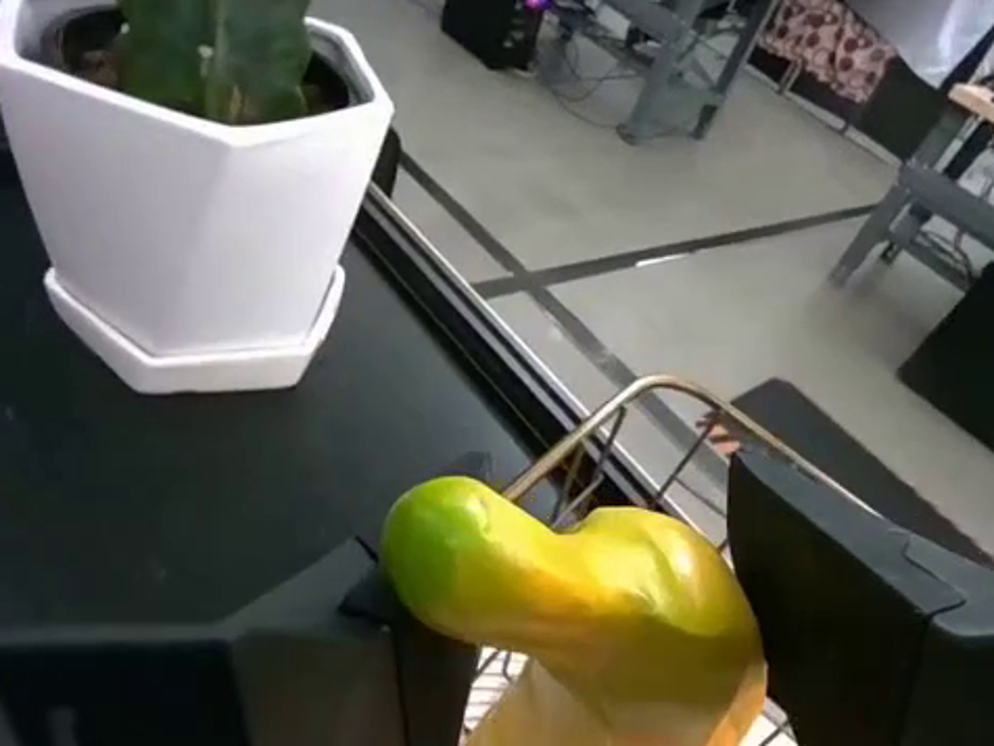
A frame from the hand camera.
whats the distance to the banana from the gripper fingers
4.1 centimeters

